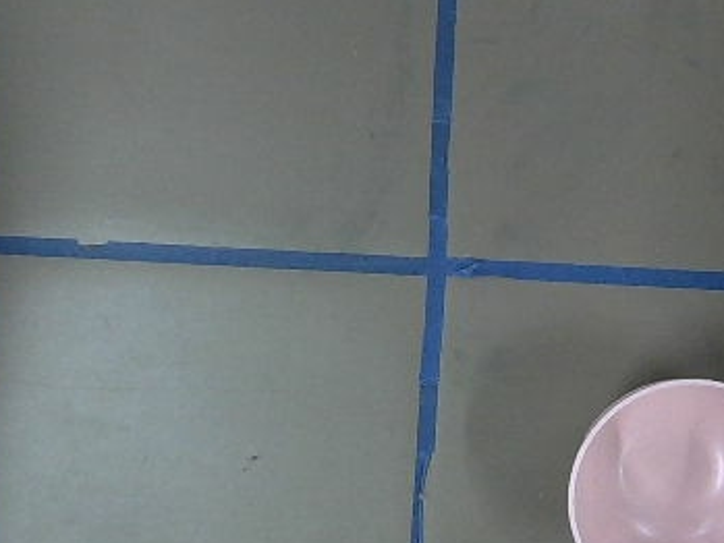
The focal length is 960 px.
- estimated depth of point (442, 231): 51.0 centimeters.
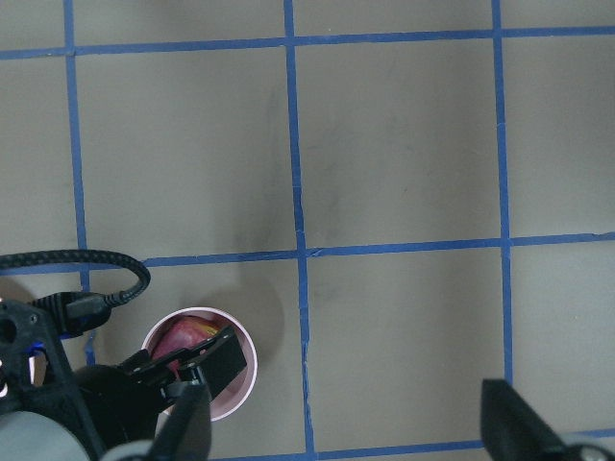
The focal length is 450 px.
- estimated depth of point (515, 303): 52.1 centimeters.
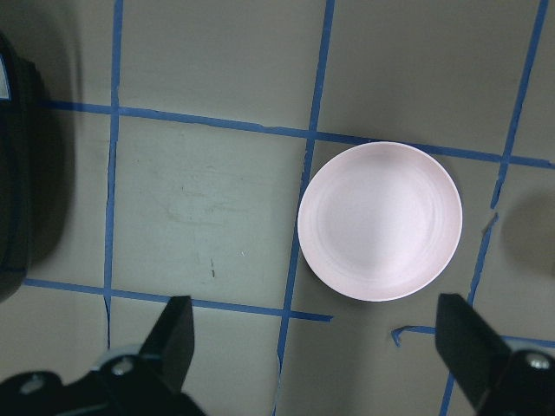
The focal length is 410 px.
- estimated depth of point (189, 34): 47.0 centimeters.
